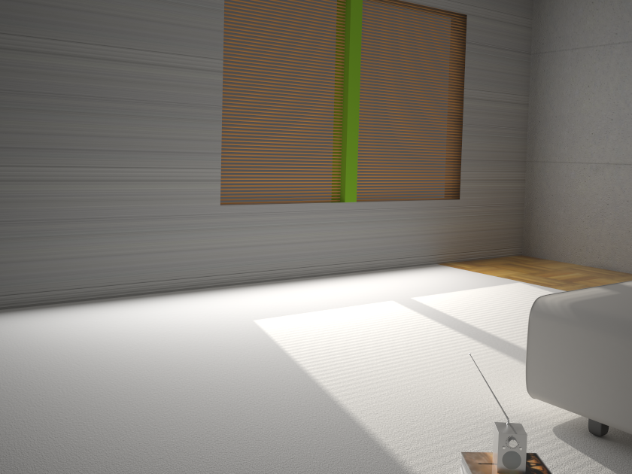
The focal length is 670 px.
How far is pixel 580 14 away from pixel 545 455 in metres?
5.71

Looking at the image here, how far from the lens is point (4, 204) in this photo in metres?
4.48

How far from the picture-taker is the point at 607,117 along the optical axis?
669 centimetres

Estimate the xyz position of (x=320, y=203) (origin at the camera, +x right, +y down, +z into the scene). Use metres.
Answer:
(0.04, -0.30, 5.96)

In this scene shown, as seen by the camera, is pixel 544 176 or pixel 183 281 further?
pixel 544 176

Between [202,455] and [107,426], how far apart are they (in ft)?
1.57

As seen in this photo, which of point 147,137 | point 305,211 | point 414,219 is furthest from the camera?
point 414,219

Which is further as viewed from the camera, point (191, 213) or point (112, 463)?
point (191, 213)

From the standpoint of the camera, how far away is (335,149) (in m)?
6.20

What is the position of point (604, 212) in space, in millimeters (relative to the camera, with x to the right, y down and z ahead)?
(2982, -252, 6796)

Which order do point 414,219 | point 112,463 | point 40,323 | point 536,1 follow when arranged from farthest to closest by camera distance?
point 536,1 → point 414,219 → point 40,323 → point 112,463

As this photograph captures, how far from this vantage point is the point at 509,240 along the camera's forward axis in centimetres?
753

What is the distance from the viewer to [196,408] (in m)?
2.92

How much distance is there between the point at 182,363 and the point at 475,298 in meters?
2.64

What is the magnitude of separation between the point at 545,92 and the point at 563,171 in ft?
3.04

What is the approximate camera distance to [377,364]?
140 inches

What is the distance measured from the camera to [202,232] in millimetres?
5334

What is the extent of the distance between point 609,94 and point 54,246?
542 centimetres

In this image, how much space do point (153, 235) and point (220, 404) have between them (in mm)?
2402

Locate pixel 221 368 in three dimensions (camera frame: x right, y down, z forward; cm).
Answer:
(-48, 66, 345)

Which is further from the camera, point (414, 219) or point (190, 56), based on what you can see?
point (414, 219)

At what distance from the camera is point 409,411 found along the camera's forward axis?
294 cm

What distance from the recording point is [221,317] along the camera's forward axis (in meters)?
4.50
